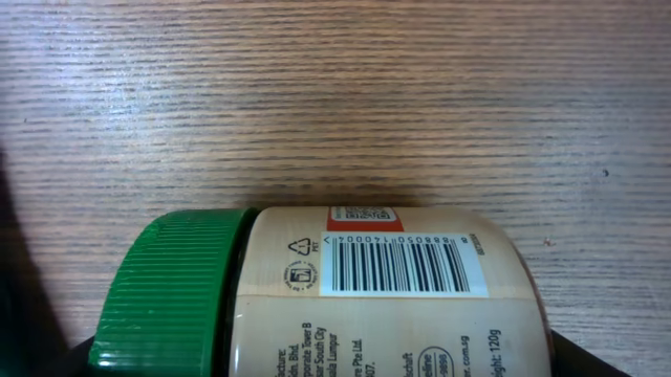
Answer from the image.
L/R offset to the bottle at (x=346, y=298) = right 0.003 metres
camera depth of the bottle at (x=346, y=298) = 0.058 metres
